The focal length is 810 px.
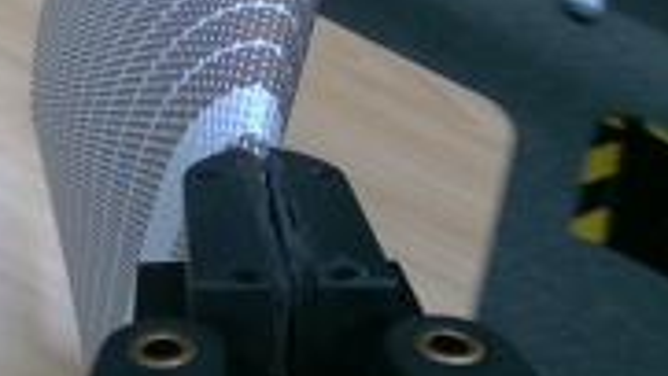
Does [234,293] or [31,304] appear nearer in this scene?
[234,293]

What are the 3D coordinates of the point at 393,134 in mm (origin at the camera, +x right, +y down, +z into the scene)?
(33, -32, 486)

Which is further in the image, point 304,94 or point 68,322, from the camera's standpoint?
point 304,94

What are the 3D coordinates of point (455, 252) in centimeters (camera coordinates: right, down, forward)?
(6.3, 3.4, 45.2)

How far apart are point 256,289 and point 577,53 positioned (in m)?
1.71

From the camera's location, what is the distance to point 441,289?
435 mm

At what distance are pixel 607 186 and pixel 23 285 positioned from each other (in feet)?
4.37

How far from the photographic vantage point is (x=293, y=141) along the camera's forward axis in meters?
0.45

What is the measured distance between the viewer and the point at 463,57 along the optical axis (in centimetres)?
156.7

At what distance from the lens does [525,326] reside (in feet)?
4.25

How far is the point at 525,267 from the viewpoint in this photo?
4.456ft

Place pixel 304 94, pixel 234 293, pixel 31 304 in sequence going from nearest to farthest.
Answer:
pixel 234 293
pixel 31 304
pixel 304 94

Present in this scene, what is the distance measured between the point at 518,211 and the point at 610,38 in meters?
0.55

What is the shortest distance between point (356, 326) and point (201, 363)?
0.058 ft

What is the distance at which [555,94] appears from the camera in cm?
160.4

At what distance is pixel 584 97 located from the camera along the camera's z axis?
1.63 metres

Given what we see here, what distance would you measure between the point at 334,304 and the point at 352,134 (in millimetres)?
398

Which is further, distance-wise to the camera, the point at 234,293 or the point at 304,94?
the point at 304,94

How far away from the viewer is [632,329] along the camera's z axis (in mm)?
1374

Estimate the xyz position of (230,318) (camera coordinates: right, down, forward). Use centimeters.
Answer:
(-1.0, 1.2, 7.6)

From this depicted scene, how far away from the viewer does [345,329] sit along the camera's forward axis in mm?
79

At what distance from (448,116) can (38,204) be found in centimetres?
25.6

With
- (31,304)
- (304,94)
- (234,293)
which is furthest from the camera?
(304,94)
